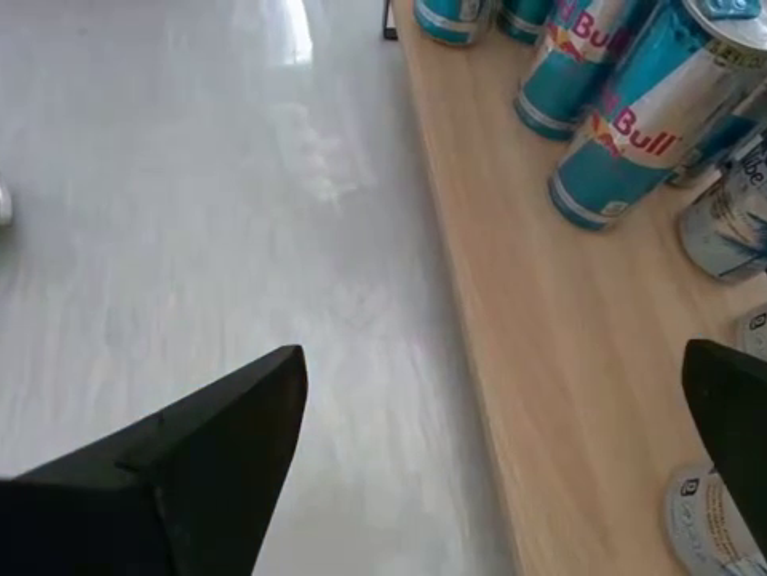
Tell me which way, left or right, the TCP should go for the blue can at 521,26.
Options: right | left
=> right
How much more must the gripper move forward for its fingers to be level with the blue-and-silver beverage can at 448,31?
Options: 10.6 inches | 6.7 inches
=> 10.6 inches
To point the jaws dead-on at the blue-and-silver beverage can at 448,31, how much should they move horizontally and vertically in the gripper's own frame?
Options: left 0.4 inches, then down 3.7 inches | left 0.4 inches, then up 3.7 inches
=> left 0.4 inches, then up 3.7 inches
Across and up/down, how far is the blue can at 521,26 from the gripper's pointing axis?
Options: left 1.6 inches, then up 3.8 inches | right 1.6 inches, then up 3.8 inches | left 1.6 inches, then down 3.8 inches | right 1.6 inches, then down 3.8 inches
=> right 1.6 inches, then up 3.8 inches
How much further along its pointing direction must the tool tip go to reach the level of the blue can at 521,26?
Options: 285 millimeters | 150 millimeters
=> 285 millimeters
